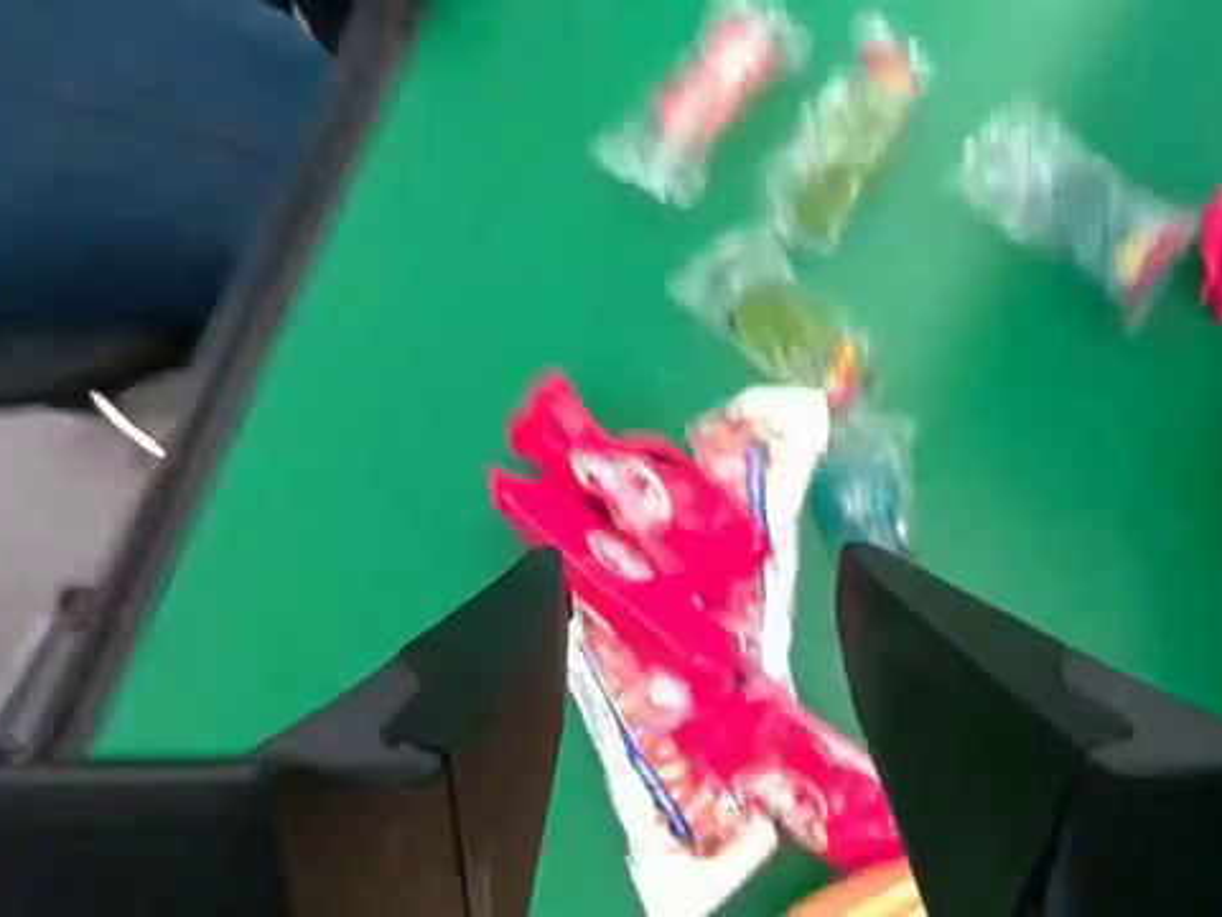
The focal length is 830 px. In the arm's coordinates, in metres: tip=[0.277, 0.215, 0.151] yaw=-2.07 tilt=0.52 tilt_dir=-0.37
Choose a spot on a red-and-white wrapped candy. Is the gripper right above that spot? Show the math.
Red-and-white wrapped candy: pixel (675, 587)
Where the gripper would land: (693, 591)
Offset right in the image ≈ -0.005 m
Offset up in the image ≈ 0.001 m
Image right, in the arm's axes = (cos(yaw), sin(yaw)) = (cos(-2.07), sin(-2.07)) = (-0.479, -0.878)
Image up, in the arm's axes = (-sin(yaw), cos(yaw)) = (0.878, -0.479)
Move = offset right × image right + offset up × image up = -0.005 × (-0.479, -0.878) + 0.001 × (0.878, -0.479) = (0.003, 0.004) m
Target = tip + move = (0.277, 0.215) + (0.003, 0.004) = (0.280, 0.219) m
Distance to move = √(0.003² + 0.004²) = 0.005 m
Lined up (within 0.02 m)? 0.005 < 0.02, so yes
